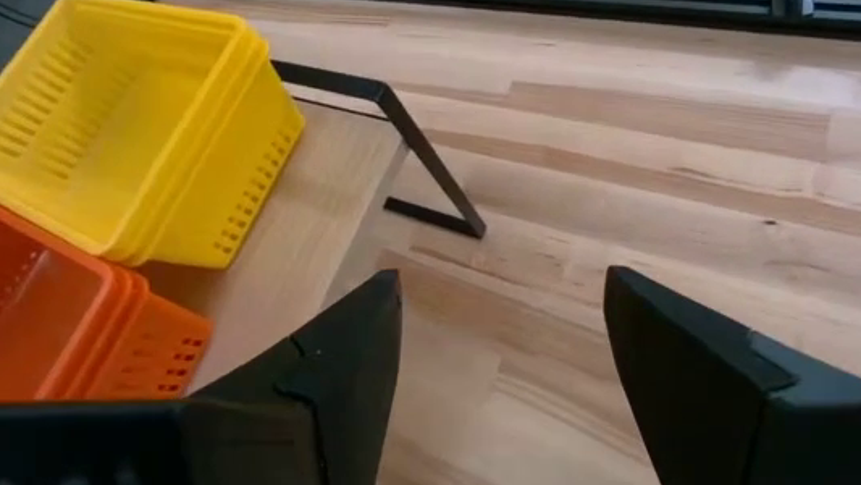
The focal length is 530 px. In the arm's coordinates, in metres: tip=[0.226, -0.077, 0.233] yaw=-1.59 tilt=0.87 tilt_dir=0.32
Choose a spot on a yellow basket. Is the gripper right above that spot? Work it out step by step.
Yellow basket: pixel (123, 139)
Spot straight below the gripper: (622, 395)
Offset right in the picture ≈ -0.251 m
Offset up in the picture ≈ 0.133 m
Picture right, in the arm's axes = (cos(yaw), sin(yaw)) = (cos(-1.59), sin(-1.59)) = (-0.019, -1.000)
Picture up, in the arm's axes = (-sin(yaw), cos(yaw)) = (1.000, -0.019)
Move = offset right × picture right + offset up × picture up = -0.251 × (-0.019, -1.000) + 0.133 × (1.000, -0.019) = (0.138, 0.248) m
Target = tip + move = (0.226, -0.077) + (0.138, 0.248) = (0.364, 0.171) m
Distance to move = √(0.138² + 0.248²) = 0.284 m
Lined up (within 0.02 m)? 0.284 ≥ 0.02, so no
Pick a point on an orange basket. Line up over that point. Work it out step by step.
Orange basket: pixel (52, 322)
Spot straight below the gripper: (622, 395)
Offset right in the picture ≈ -0.273 m
Offset up in the picture ≈ 0.029 m
Picture right, in the arm's axes = (cos(yaw), sin(yaw)) = (cos(-1.59), sin(-1.59)) = (-0.019, -1.000)
Picture up, in the arm's axes = (-sin(yaw), cos(yaw)) = (1.000, -0.019)
Move = offset right × picture right + offset up × picture up = -0.273 × (-0.019, -1.000) + 0.029 × (1.000, -0.019) = (0.034, 0.272) m
Target = tip + move = (0.226, -0.077) + (0.034, 0.272) = (0.260, 0.195) m
Distance to move = √(0.034² + 0.272²) = 0.274 m
Lined up already (within 0.02 m)? 0.274 ≥ 0.02, so no
